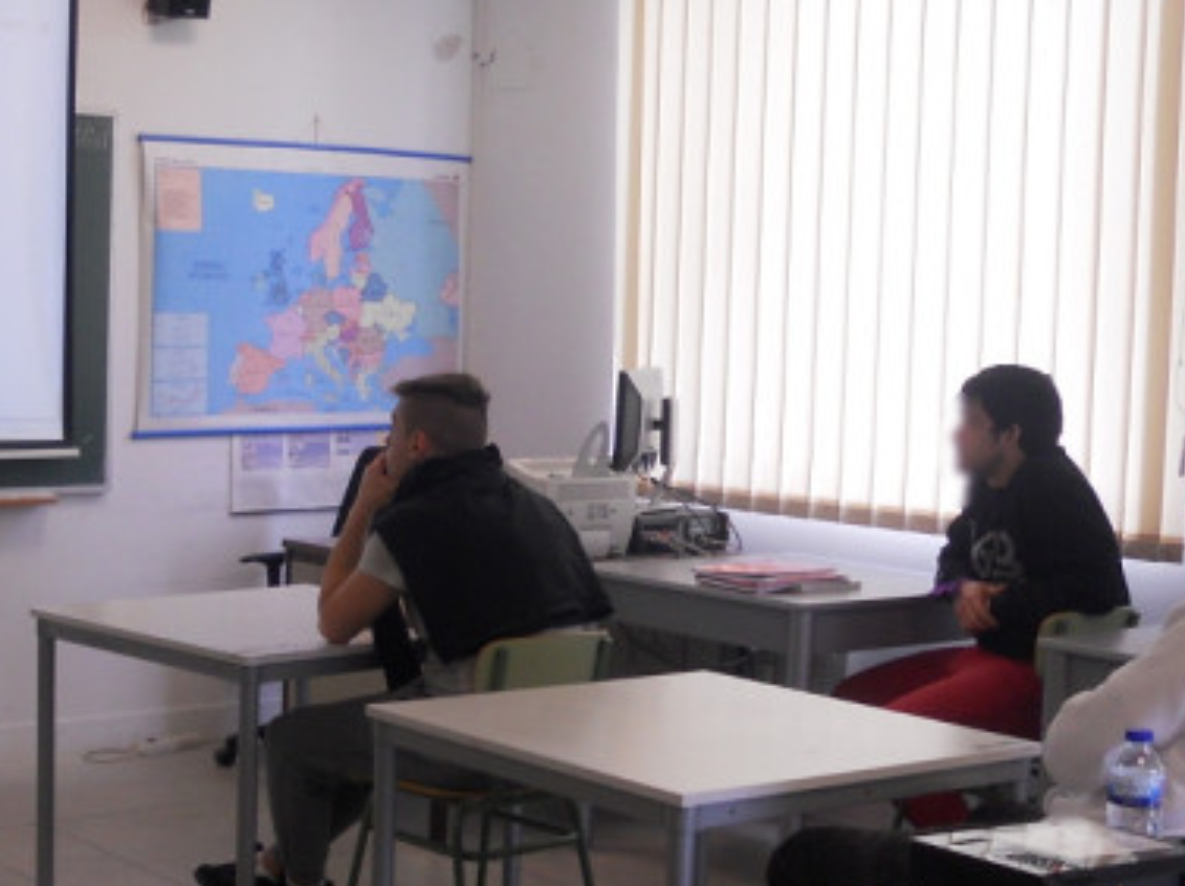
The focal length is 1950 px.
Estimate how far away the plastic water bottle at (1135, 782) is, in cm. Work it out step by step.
Opposite edges: (1144, 728), (1128, 832)
Actual size: about 14.2 cm
Apparent size = sqrt((1144 - 1128)^2 + (832 - 728)^2) = 105 px
Distance from the camera = focal length * actual size / apparent size = 1950 * 14.2 / 105 = 263.7 cm
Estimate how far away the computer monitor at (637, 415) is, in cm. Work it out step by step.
Opposite edges: (647, 367), (640, 474)
Actual size: about 30.3 cm
Apparent size = sqrt((647 - 640)^2 + (474 - 367)^2) = 107 px
Distance from the camera = focal length * actual size / apparent size = 1950 * 30.3 / 107 = 552.2 cm
